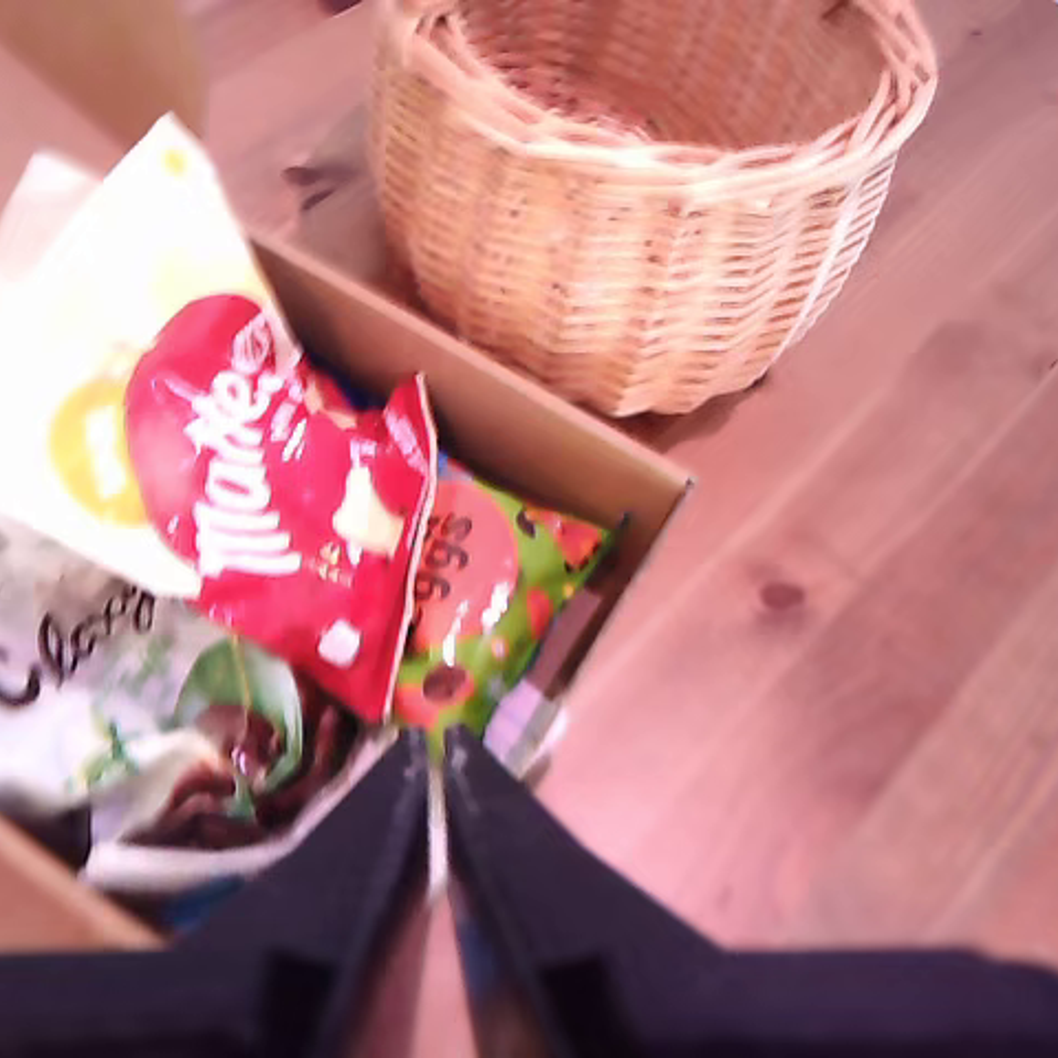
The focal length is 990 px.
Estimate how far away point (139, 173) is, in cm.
28.6
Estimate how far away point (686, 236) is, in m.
0.31
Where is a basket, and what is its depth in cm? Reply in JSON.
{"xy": [633, 188], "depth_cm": 29.7}
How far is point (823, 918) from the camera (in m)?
0.31
